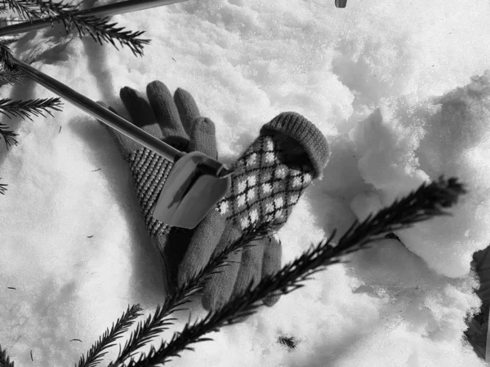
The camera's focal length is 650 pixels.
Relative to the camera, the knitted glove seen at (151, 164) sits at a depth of 0.666 meters.
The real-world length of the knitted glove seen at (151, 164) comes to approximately 0.217 meters.
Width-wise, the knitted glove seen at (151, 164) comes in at 0.099 meters.
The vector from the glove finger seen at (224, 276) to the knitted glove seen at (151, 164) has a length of 0.138 meters.
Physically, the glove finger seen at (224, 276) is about 0.085 meters in length.
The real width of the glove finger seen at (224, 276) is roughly 0.023 meters.
